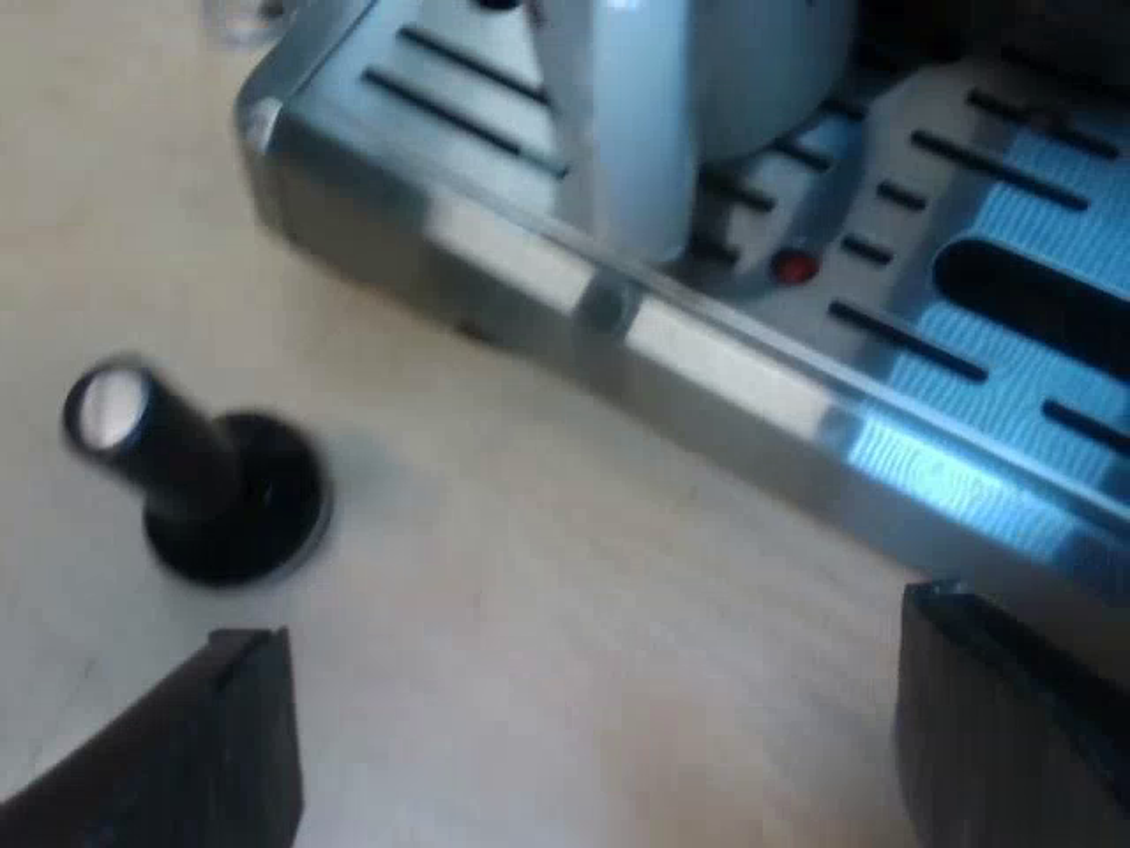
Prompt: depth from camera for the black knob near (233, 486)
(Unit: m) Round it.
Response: I'd estimate 0.28 metres.

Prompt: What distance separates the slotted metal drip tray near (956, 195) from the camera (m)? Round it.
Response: Looks like 0.25 metres.

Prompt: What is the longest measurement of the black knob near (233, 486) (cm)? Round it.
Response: 7 centimetres end to end.

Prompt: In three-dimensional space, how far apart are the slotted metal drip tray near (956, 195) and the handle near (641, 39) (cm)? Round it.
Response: About 10 centimetres.

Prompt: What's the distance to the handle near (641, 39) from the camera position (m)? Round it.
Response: It's about 0.18 metres away.

